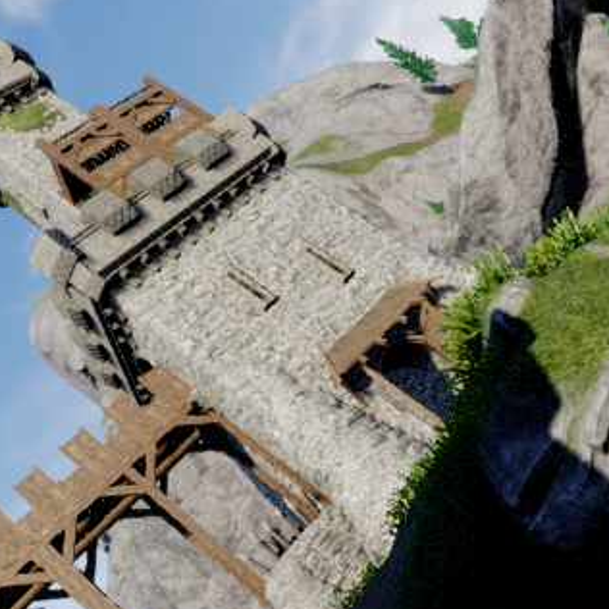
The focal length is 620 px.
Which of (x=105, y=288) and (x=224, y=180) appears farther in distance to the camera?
(x=224, y=180)

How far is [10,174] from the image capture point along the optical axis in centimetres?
3391

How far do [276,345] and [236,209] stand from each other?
7.10 metres

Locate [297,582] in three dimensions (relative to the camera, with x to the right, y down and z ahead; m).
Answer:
(-0.26, 9.56, 20.07)

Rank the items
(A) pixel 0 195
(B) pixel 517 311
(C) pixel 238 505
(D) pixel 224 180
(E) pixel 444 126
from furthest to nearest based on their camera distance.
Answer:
(E) pixel 444 126
(C) pixel 238 505
(A) pixel 0 195
(D) pixel 224 180
(B) pixel 517 311

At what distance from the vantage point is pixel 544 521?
6.77 m

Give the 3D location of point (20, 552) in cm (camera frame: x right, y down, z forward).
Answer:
(-992, 872, 2133)

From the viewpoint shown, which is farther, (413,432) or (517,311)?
(413,432)

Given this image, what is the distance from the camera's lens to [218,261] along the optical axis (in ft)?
83.5

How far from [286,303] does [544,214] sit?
1535 cm

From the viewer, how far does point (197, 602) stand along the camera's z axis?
5729cm

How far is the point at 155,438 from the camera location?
24055 millimetres

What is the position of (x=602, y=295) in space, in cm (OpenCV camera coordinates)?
(356, -9, 720)

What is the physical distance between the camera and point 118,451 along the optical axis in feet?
77.8

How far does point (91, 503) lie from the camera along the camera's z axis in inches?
886

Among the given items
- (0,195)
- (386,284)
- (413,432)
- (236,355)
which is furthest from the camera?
(0,195)

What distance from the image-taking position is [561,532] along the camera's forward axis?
6692 millimetres

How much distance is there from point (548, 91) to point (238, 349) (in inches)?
844

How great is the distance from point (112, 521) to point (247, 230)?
43.0ft

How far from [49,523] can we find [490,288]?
18201 millimetres

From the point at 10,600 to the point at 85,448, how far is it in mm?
5878

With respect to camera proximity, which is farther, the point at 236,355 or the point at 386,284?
the point at 386,284

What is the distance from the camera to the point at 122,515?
24.9 meters
